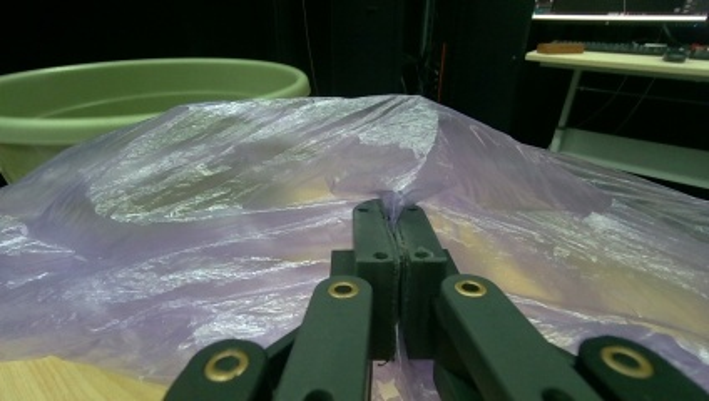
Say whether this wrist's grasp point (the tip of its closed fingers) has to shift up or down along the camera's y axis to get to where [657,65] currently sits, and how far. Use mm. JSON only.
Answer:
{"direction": "up", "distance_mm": 435}

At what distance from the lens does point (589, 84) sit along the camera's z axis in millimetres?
1611

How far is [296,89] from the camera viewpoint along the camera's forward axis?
10.67 inches

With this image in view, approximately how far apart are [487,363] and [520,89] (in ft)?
5.637

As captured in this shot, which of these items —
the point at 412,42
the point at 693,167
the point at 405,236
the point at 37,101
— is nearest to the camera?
the point at 405,236

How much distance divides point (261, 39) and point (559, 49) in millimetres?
1155

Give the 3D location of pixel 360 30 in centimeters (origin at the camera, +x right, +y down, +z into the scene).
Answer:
(2.9, -72.5, 154.8)

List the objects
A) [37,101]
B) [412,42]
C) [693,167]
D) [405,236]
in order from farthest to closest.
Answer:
[412,42]
[693,167]
[37,101]
[405,236]

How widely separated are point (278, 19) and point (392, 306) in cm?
157.4

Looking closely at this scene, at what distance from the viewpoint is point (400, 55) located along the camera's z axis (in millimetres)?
1538

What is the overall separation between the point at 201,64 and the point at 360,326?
0.356 meters

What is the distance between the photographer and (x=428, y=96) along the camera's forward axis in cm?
208.0

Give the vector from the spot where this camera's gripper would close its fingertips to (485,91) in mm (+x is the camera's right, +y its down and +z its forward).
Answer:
(612, -522, 1591)

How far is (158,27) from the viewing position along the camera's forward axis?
1.220 m

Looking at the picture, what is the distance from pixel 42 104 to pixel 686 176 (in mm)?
2030

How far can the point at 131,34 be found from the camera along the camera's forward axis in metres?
1.168

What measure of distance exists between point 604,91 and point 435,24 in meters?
0.880

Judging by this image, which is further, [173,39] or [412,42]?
[412,42]

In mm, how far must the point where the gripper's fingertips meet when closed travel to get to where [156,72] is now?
327

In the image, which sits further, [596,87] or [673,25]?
[596,87]

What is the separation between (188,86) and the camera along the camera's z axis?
0.354m

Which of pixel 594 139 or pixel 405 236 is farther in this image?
pixel 594 139

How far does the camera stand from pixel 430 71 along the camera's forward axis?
2.024 metres

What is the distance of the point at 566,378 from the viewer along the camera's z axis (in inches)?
1.94

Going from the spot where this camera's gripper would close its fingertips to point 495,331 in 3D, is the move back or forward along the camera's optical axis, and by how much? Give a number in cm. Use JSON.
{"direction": "back", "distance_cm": 5.3}

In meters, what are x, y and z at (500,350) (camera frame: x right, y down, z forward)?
(0.022, 0.023, 0.055)

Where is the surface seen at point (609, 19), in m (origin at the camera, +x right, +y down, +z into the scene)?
(1.010, -0.717, 1.424)
